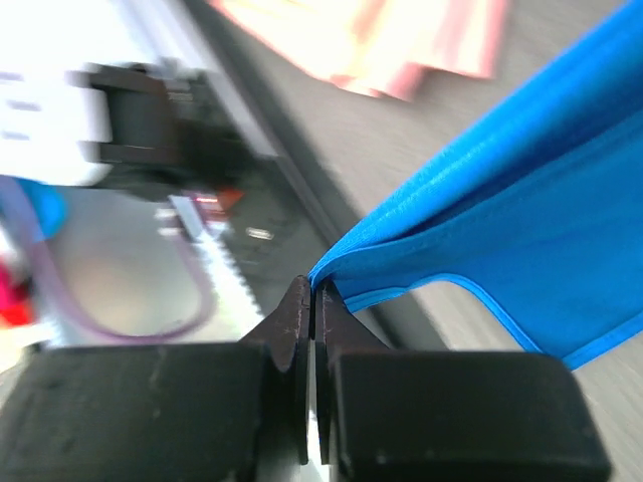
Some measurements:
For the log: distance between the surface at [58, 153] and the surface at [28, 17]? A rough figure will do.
~393 mm
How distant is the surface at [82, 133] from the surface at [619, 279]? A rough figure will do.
Approximately 298 mm.
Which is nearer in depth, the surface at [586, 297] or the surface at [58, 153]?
Looks like the surface at [586, 297].
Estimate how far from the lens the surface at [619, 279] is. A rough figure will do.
Depth: 178 mm.
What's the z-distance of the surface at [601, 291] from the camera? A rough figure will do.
It's roughly 181 mm from the lens.
